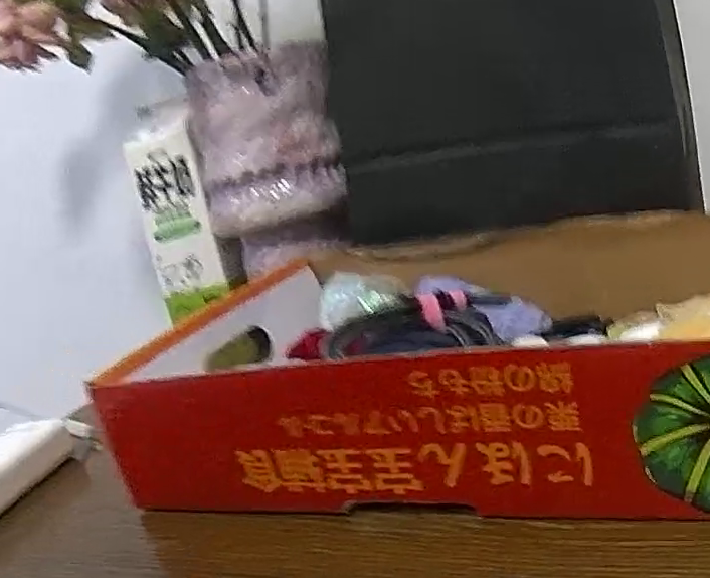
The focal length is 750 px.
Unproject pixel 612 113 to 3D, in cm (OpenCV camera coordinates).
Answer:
(16.2, -12.2, 46.5)

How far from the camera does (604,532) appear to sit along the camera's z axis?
0.791 ft

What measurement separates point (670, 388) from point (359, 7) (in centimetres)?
41.2

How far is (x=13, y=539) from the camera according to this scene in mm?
379

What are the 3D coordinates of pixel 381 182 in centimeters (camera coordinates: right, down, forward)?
(1.8, -8.0, 56.3)

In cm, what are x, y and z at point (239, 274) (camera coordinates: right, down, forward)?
(-10.7, -1.6, 69.7)

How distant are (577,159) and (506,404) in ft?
0.941

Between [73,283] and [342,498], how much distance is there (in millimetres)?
733

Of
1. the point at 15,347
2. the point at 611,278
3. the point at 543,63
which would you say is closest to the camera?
the point at 611,278

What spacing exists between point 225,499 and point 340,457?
0.073 metres

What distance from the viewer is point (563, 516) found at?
0.844 ft

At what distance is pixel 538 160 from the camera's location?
0.501m

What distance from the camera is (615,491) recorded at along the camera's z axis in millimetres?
242

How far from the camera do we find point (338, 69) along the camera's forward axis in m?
0.556

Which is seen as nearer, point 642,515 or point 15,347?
point 642,515

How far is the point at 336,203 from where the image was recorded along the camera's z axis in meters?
0.612

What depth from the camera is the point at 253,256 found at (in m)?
0.639

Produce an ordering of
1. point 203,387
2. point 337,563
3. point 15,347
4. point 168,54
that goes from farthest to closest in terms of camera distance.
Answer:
point 15,347 > point 168,54 > point 203,387 > point 337,563

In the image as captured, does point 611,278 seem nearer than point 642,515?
No

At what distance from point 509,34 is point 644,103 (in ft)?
0.339

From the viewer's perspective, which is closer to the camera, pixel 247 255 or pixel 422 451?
pixel 422 451

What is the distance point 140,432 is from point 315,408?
0.101m

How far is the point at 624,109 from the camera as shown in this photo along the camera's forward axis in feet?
1.510
